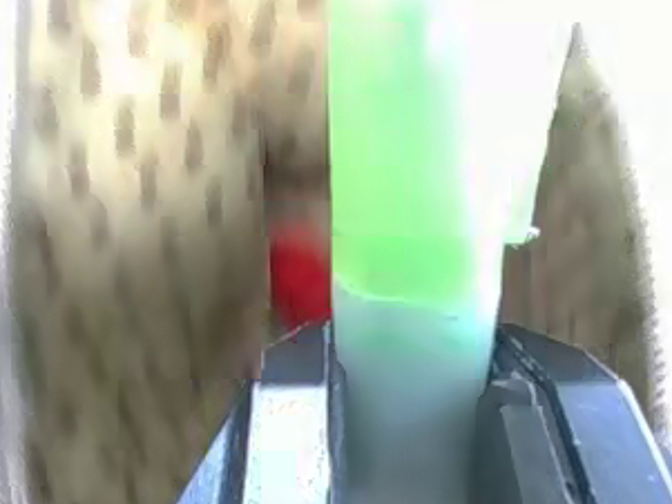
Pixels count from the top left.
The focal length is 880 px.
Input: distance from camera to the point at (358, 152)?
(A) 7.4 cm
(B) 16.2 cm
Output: A
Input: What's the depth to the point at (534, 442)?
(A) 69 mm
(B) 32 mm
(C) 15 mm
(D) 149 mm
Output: A
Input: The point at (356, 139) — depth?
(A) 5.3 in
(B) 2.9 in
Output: B
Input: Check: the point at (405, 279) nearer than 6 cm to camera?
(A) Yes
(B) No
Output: B
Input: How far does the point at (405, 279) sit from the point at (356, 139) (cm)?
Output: 1.3 cm
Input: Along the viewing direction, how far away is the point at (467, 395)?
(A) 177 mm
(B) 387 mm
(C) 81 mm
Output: C
